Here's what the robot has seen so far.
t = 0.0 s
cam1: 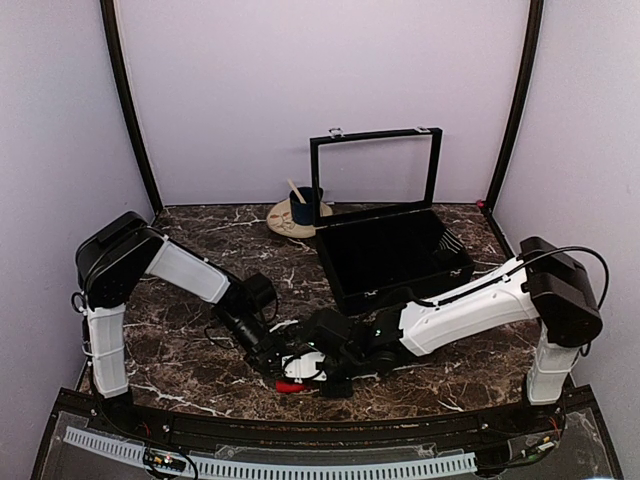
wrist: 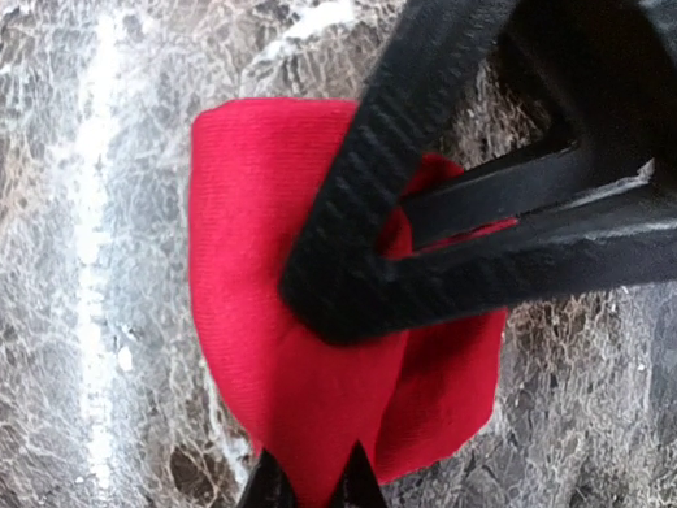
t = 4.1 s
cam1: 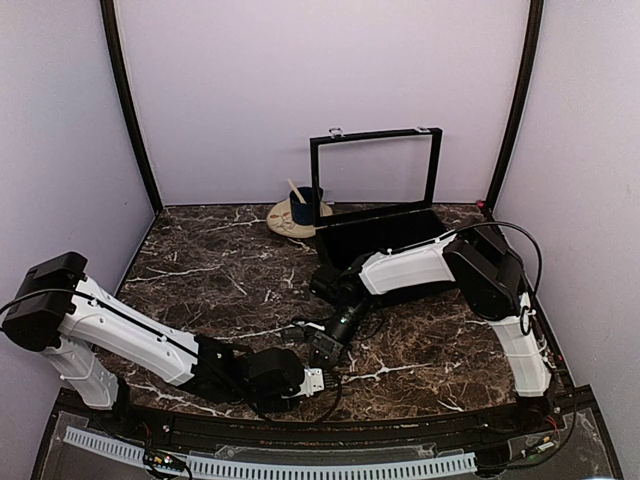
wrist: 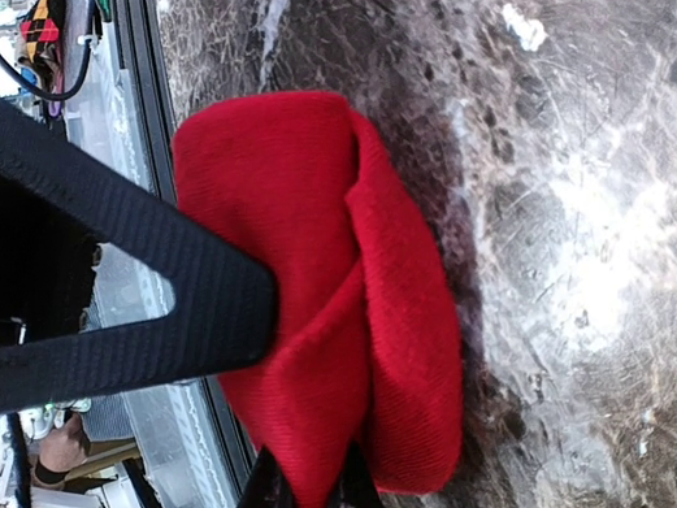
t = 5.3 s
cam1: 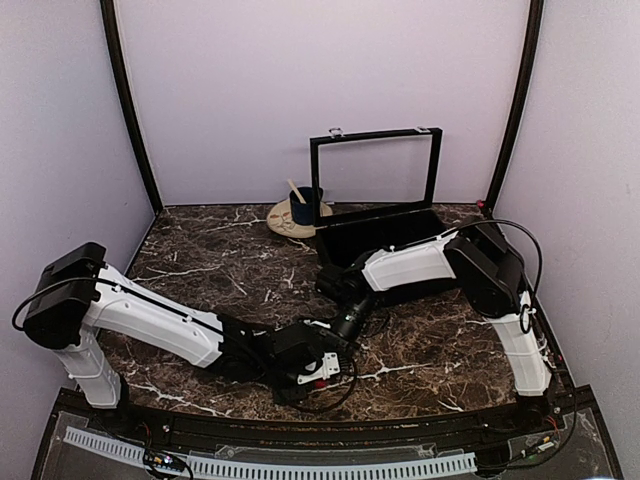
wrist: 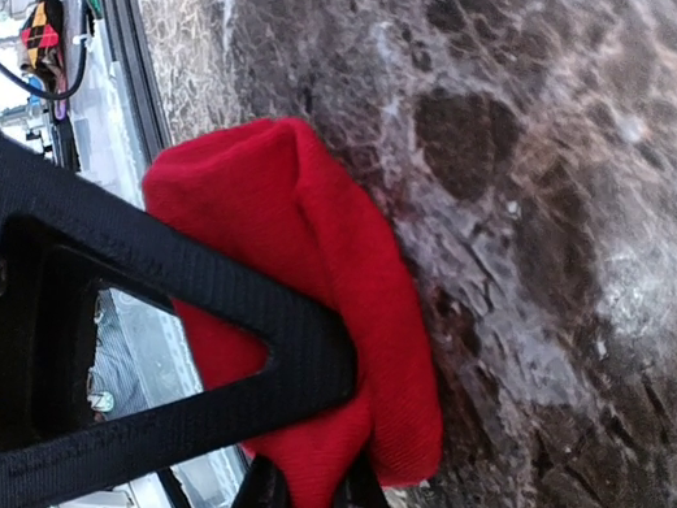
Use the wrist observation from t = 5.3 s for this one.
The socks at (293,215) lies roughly 4.6 cm from the fingertips.
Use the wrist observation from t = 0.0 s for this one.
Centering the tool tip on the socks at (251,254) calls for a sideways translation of 1.0 cm to the left.
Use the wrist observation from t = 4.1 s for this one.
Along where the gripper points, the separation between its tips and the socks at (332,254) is 1.0 cm.
